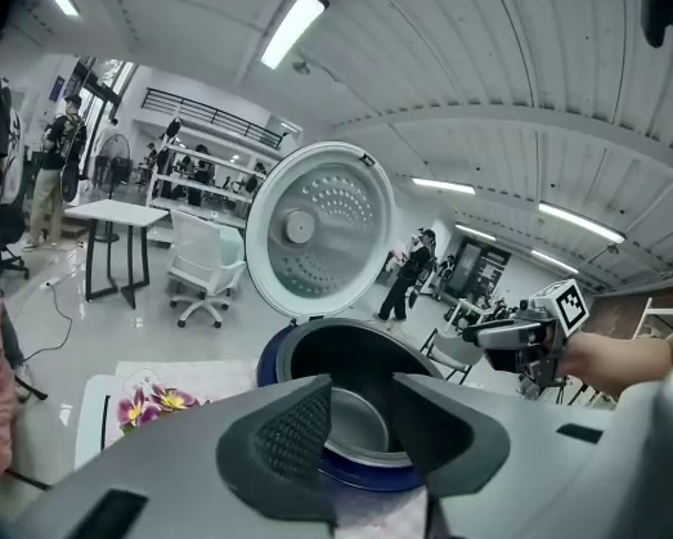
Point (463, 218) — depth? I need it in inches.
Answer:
168.9 in
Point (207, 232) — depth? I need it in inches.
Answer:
47.9 in
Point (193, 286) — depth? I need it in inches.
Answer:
52.4 in
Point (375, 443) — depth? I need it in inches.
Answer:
9.6 in
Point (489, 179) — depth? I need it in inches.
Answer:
100.4 in
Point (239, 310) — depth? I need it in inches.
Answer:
74.2 in
